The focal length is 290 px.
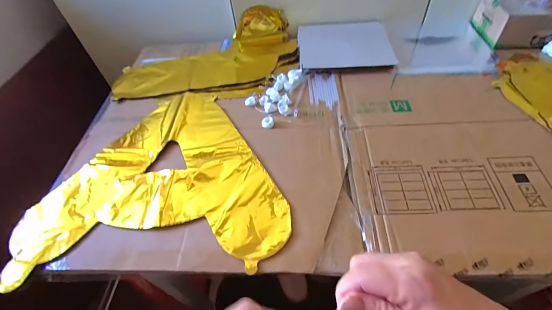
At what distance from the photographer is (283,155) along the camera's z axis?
0.48 meters

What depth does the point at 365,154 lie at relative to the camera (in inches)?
18.48

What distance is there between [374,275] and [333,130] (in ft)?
1.05

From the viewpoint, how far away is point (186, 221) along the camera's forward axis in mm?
418

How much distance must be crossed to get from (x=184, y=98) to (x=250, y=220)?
0.31 metres

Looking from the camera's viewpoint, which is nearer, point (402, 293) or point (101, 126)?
point (402, 293)

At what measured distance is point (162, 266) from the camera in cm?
38.0

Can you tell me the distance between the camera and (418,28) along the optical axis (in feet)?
2.38

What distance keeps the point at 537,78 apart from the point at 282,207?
1.788 ft

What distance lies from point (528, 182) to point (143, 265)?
0.55 meters

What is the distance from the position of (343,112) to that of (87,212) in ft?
1.48

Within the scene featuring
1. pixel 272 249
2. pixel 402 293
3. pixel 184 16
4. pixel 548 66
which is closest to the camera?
pixel 402 293

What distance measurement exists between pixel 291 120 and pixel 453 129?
27.3cm

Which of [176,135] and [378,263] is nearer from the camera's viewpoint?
[378,263]

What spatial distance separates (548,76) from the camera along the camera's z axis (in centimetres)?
53.9

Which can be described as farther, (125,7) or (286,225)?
(125,7)

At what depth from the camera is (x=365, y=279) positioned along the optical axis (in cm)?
21.9

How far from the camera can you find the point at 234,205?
1.404ft

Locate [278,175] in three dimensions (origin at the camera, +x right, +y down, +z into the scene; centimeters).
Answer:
(0.3, 3.2, 45.7)

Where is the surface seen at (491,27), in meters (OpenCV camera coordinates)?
(0.477, -0.284, 0.642)

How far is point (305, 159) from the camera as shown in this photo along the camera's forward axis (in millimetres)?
474

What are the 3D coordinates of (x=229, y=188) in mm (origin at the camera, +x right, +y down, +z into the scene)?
(-72, 51, 446)

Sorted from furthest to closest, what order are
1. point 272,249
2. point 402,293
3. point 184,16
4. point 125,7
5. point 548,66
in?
point 184,16 > point 125,7 > point 548,66 > point 272,249 > point 402,293
